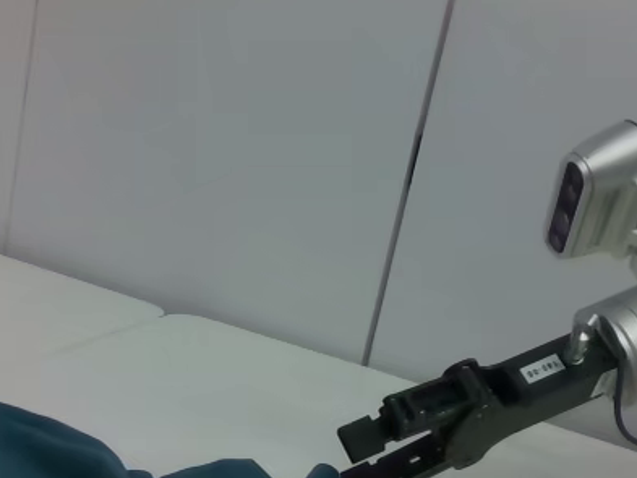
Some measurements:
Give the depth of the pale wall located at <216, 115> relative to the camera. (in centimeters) 89.6
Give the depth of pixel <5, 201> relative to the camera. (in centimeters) 96.9
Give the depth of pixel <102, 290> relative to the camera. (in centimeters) 91.8
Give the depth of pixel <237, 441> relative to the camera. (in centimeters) 62.1
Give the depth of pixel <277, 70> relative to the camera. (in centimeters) 87.5
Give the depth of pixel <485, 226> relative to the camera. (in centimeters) 84.1
